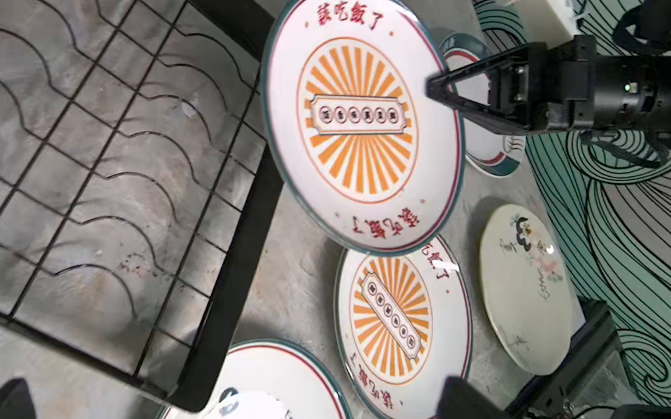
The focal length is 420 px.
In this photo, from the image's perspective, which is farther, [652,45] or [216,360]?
[652,45]

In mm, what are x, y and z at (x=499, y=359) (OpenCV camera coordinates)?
(188, 167, 604)

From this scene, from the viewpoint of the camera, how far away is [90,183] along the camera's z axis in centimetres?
27.5

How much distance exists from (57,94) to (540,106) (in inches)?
14.45

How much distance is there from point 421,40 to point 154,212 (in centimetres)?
25.4

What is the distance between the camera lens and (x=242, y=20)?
0.346 meters

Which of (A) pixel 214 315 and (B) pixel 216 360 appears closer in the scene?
(B) pixel 216 360

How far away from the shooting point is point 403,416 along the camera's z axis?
45.0cm

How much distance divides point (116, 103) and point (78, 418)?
0.691 feet

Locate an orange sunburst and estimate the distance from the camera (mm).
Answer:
[357, 119], 323 mm

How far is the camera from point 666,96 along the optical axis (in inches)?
14.51

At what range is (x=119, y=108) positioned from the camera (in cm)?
29.4

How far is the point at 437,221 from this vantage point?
351mm

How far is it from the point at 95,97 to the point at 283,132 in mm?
152

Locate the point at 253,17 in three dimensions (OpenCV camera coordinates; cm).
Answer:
(-7.1, -15.6, 34.1)

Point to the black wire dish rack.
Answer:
(33,133)

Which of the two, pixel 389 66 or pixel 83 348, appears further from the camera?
pixel 389 66

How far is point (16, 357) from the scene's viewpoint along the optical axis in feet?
0.799

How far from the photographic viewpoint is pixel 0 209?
0.758 feet
